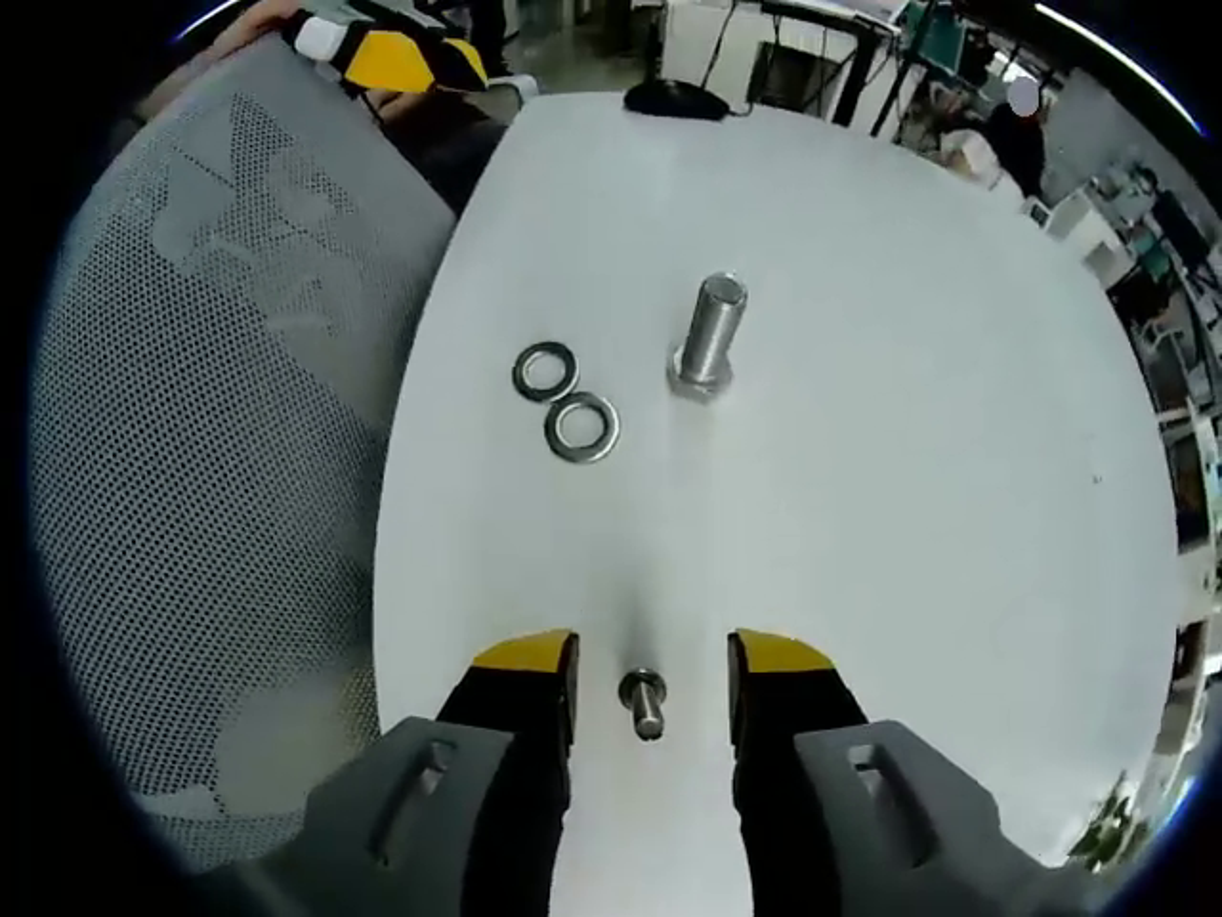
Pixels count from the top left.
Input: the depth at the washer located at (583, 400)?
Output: 8 inches
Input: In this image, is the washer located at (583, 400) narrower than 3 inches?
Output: Yep
